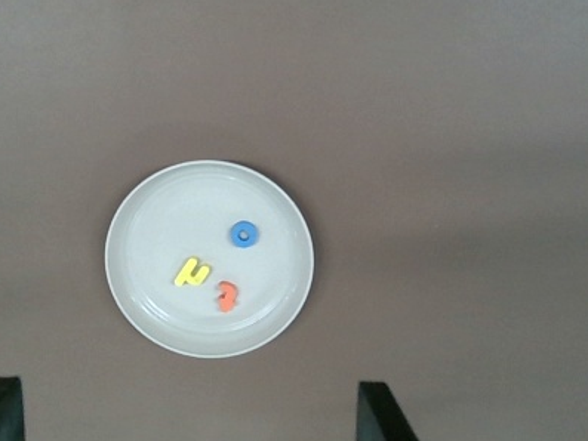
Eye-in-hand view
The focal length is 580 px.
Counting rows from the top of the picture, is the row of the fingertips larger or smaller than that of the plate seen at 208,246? larger
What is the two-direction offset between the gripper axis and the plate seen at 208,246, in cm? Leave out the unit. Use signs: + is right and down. [-1.0, 4.5]
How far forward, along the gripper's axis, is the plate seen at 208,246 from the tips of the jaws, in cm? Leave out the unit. 39.5
